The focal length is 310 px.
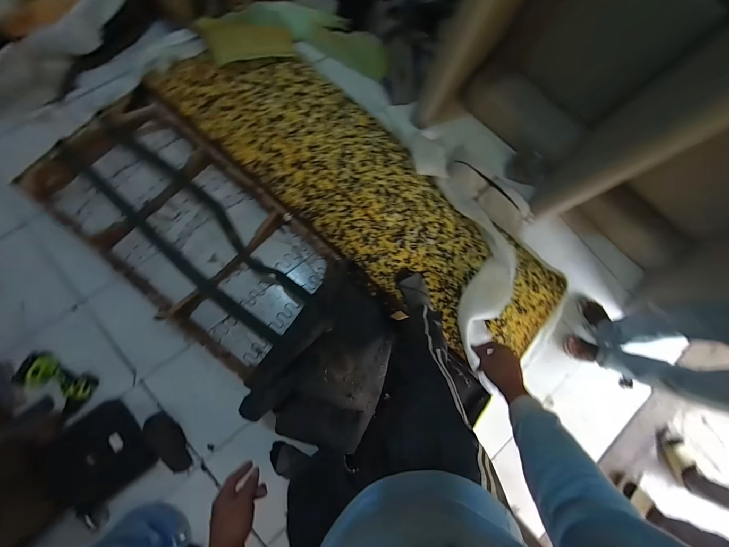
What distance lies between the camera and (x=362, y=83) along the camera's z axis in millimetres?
1624

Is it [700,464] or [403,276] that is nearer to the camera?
[403,276]

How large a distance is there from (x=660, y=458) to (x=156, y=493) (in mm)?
2182

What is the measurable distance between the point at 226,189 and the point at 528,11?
1390 mm

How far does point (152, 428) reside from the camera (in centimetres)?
114.2

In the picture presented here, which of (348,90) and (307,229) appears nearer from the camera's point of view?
(307,229)

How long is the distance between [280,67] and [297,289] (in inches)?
37.33

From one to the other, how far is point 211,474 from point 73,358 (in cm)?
67.9

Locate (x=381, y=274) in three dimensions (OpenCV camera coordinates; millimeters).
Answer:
(68, 5, 1255)

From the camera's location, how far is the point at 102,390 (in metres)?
1.145

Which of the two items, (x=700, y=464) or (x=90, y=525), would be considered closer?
(x=90, y=525)

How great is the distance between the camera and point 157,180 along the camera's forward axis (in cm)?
126.1

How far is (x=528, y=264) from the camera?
132.6cm

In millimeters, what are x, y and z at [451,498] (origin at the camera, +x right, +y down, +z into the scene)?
(114, 293, 402)

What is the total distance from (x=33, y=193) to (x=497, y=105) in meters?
2.006

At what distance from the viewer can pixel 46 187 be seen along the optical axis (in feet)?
3.931

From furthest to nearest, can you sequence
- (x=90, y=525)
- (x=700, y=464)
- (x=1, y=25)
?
(x=700, y=464)
(x=1, y=25)
(x=90, y=525)

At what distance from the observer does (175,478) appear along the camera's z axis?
3.720 feet

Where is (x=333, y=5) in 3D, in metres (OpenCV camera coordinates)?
(-0.156, -1.347, 1.551)

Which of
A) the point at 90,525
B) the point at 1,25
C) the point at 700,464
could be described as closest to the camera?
the point at 90,525

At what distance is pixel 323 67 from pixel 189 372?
158.6 cm

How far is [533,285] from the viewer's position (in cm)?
131.8

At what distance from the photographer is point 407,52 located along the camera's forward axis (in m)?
1.491
